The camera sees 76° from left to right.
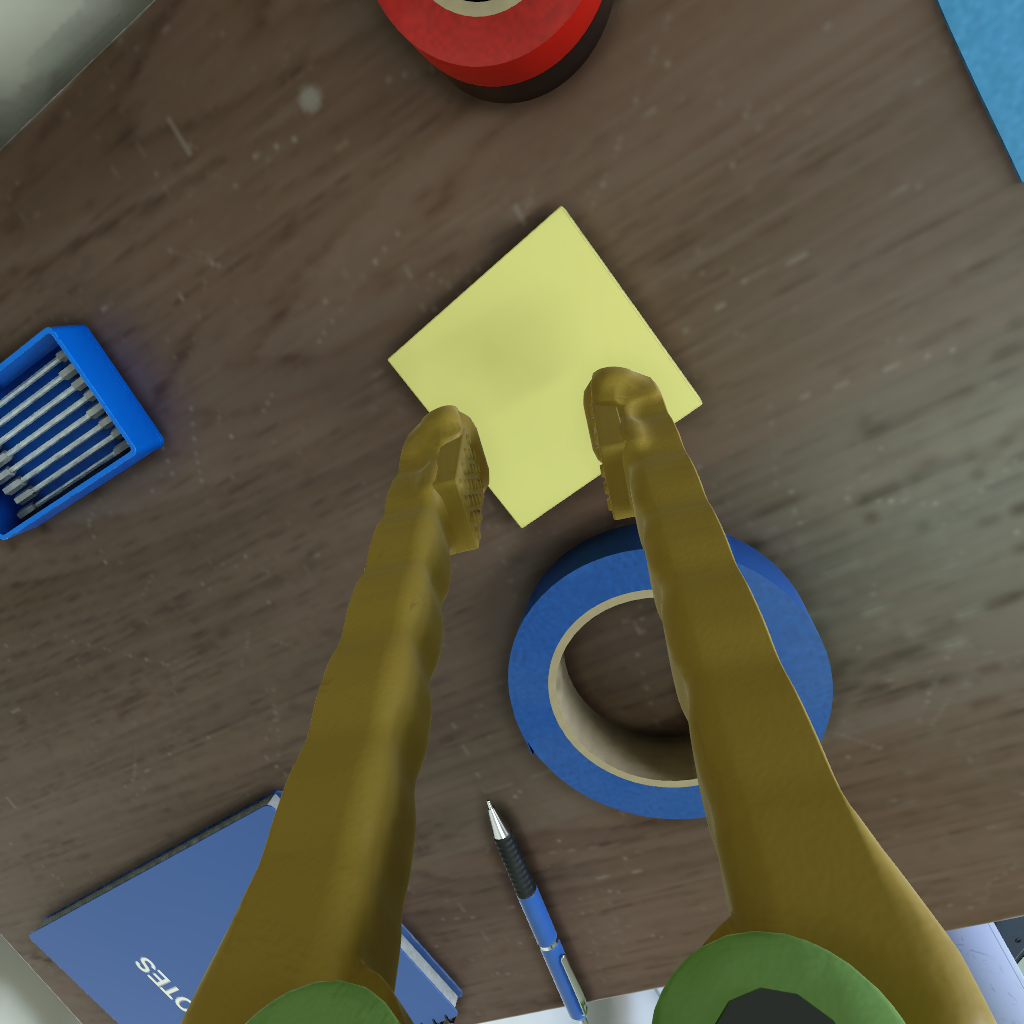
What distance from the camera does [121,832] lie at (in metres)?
0.351

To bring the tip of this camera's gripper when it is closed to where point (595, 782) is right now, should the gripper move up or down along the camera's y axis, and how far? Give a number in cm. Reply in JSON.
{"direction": "down", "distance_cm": 12.4}

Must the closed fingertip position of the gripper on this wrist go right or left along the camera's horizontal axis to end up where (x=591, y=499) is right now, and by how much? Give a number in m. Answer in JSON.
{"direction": "right", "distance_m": 0.023}

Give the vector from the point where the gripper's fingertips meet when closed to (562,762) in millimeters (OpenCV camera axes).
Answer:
(13, 116, 79)

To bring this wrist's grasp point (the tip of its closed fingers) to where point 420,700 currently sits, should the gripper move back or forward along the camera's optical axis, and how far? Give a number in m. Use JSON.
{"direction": "back", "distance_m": 0.075}

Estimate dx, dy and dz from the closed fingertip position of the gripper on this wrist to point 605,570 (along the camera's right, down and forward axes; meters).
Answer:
(0.026, 0.040, 0.050)

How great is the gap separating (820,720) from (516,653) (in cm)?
10.7

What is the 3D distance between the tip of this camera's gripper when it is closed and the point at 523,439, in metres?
0.055

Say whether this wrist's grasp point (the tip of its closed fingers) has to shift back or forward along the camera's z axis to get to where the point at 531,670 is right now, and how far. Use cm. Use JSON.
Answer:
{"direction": "forward", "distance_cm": 6.8}

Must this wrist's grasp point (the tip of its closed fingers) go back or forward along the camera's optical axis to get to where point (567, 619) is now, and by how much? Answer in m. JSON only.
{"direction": "forward", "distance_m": 0.058}

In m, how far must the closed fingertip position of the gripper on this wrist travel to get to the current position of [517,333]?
0.058

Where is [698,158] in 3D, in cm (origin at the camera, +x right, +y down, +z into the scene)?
(5.6, -10.7, 19.9)

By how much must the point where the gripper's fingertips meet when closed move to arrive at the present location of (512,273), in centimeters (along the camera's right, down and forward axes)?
(-0.6, -5.6, 3.7)

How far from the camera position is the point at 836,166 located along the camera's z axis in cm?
19.3

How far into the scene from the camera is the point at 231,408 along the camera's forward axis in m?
0.255

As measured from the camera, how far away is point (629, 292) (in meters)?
0.215

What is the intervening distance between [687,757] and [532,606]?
0.295 feet

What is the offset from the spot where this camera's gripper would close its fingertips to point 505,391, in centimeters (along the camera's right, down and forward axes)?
(-0.8, -2.1, 5.1)

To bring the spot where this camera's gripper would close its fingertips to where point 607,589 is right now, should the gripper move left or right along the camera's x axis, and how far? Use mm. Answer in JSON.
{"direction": "right", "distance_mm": 27}

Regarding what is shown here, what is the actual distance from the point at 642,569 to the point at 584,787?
9.5 cm
